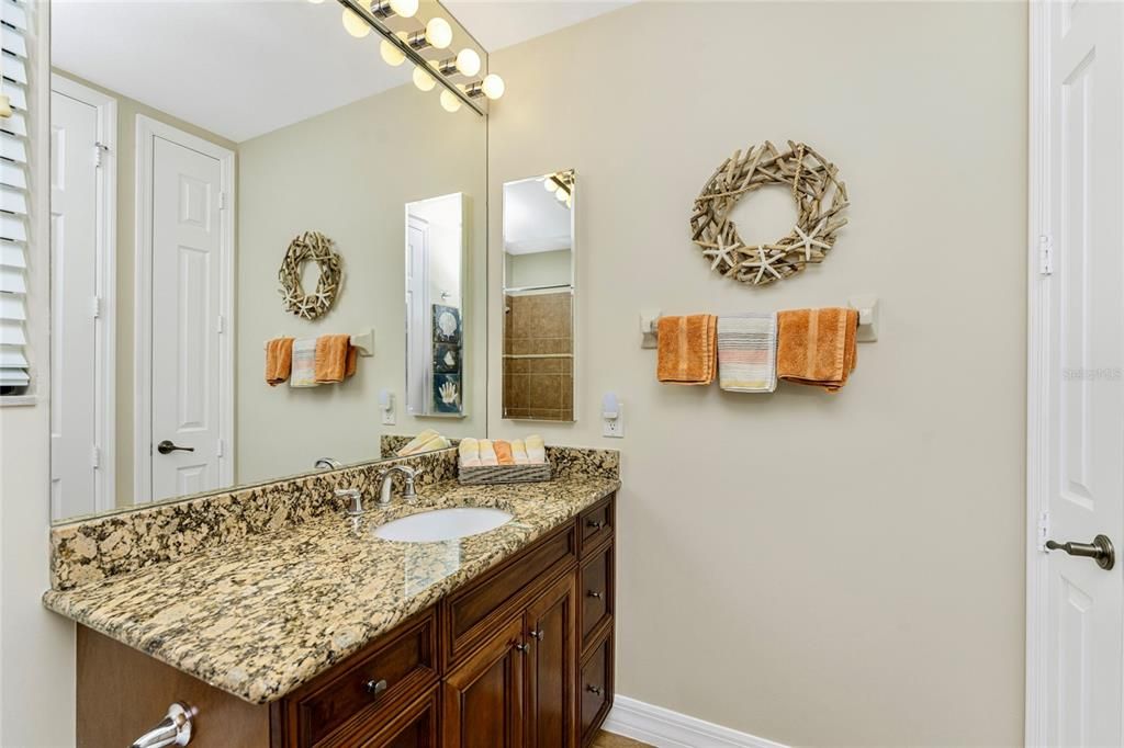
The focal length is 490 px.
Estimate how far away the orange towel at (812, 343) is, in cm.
149.0
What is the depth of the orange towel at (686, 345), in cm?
166.0
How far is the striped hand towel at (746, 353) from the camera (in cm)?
158.3
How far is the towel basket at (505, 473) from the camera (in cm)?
185.4
